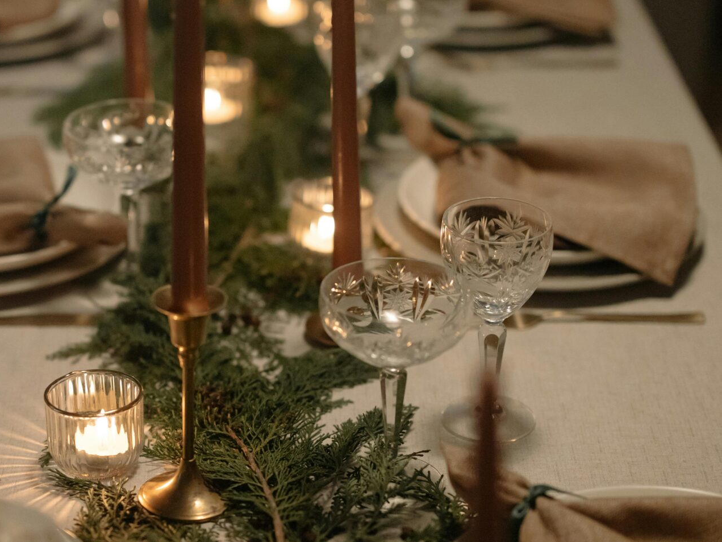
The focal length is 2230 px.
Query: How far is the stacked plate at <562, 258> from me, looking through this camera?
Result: ~1.713m
